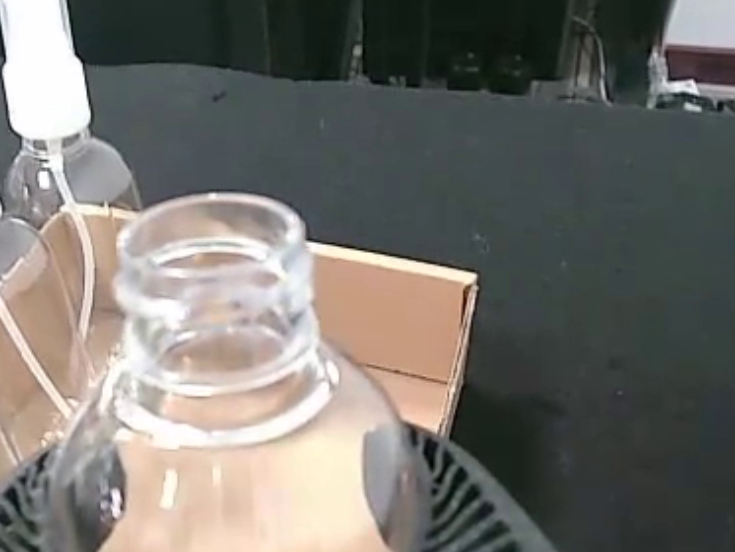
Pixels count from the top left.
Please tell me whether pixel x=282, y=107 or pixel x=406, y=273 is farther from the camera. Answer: Pixel x=282, y=107
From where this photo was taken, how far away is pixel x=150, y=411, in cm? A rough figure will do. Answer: 10 cm
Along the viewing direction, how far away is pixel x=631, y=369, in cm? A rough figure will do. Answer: 31 cm
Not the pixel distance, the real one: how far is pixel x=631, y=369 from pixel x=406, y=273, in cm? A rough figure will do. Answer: 9 cm
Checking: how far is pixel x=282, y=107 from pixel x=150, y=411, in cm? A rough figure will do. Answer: 32 cm
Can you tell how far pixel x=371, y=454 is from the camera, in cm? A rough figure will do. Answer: 11 cm
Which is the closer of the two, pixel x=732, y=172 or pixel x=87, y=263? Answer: Pixel x=87, y=263
